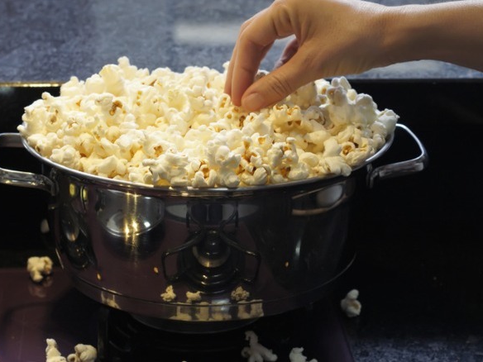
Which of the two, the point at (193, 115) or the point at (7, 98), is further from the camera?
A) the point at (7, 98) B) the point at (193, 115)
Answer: A) the point at (7, 98)
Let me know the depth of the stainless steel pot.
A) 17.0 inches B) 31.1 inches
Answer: B) 31.1 inches
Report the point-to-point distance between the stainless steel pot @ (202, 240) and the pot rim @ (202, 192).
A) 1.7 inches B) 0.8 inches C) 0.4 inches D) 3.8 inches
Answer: A) 1.7 inches
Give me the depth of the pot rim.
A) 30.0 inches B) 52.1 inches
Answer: A) 30.0 inches
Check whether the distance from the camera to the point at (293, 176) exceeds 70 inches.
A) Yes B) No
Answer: B) No
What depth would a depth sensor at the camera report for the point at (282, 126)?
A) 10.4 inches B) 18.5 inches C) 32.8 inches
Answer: C) 32.8 inches
